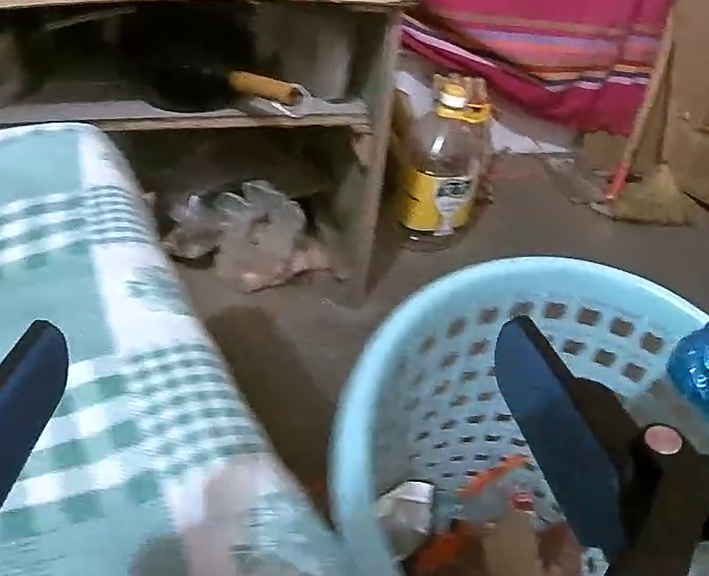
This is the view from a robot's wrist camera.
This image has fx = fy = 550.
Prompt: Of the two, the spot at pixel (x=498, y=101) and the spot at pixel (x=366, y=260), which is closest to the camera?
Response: Pretty sure it's the spot at pixel (x=366, y=260).

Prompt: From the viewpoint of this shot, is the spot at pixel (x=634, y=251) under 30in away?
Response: Nope.

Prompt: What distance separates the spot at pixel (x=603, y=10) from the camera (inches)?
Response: Maybe 44.9in.

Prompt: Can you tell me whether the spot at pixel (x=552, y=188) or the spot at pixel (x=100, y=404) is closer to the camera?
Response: The spot at pixel (x=100, y=404) is nearer the lens.

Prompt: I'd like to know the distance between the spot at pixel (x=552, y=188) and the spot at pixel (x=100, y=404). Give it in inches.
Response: I'd say 55.7in.

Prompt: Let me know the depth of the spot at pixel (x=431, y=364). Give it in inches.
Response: It's roughly 11.7in from the lens.

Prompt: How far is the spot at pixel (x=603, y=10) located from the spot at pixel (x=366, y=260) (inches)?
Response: The distance is about 35.0in.

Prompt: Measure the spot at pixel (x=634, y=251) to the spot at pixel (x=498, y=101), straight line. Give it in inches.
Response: It's about 20.4in.

